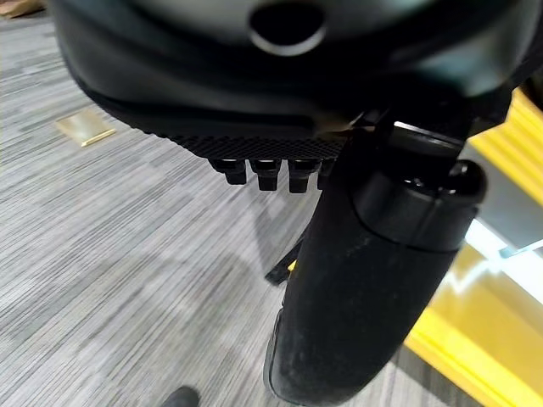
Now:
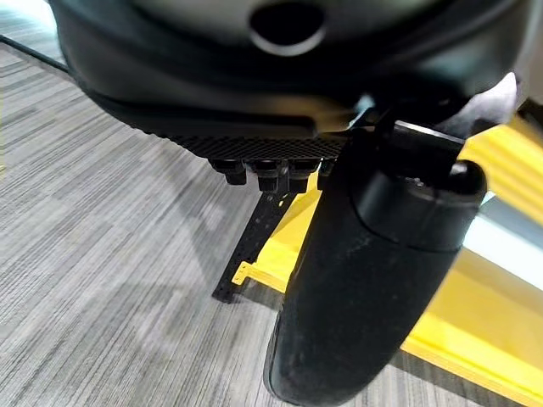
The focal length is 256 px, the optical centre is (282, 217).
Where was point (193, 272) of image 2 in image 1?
[252, 253]
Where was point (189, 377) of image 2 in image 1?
[236, 344]
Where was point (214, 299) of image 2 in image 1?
[265, 281]
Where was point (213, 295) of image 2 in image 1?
[266, 277]
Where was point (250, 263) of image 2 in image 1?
hidden
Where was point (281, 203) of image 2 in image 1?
hidden
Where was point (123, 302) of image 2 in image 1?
[194, 264]
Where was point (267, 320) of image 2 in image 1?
hidden
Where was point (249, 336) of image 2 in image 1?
hidden
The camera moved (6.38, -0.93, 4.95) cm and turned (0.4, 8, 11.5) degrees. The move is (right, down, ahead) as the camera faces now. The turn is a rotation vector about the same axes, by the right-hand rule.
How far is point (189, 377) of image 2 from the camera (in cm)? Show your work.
Match in image 1: (236, 344)
Lens distortion: small
Corrected for the turn = (236, 344) rotated by (-0.4, -8, -11.5) degrees = (226, 360)
Shift in x = 226 − 189 = 37 px
Pixels from centre = 226 − 282 = -56 px
Depth = (focal length × move right − pixels from centre × move ahead) / shift = (256 × 6.38 − (-56) × 4.95) / 37 = (1633.28 − (-277.2)) / 37 = 1910.48 / 37 = 51.6 cm
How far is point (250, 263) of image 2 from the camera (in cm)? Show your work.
Match in image 1: hidden, so can't triangulate
Estimated depth ≈ 52.9 cm
